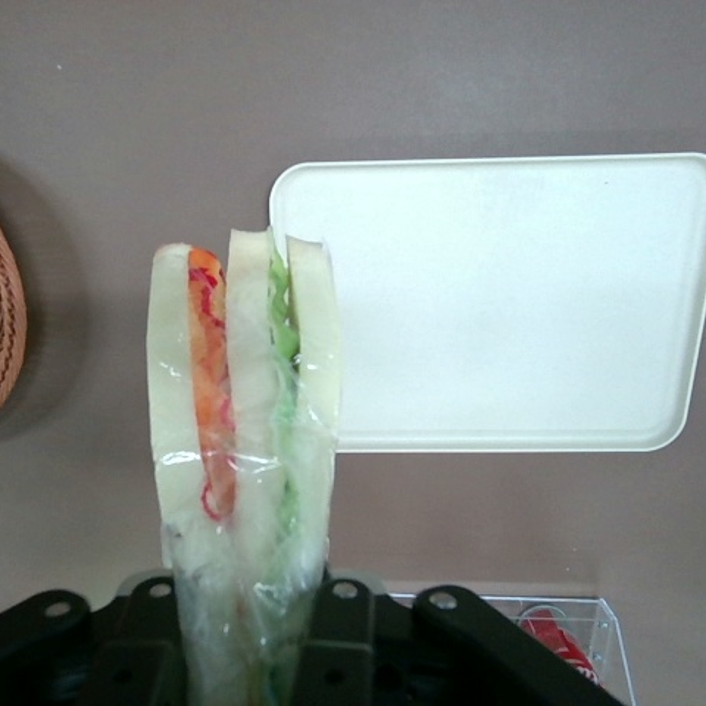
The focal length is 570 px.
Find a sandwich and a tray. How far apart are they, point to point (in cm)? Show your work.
Sandwich: pixel (249, 471), depth ≈ 13.6 cm
Tray: pixel (506, 303), depth ≈ 50.4 cm
Gap across the image ≈ 20.8 cm
Depth gap = 50.4 − 13.6 = 36.8 cm
Distance = √(gap across the image² + depth gap²) = √(20.8² + 36.8²) = 42.3 cm
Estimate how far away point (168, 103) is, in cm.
47.4
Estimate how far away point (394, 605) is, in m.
0.12
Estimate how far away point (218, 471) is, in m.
0.14
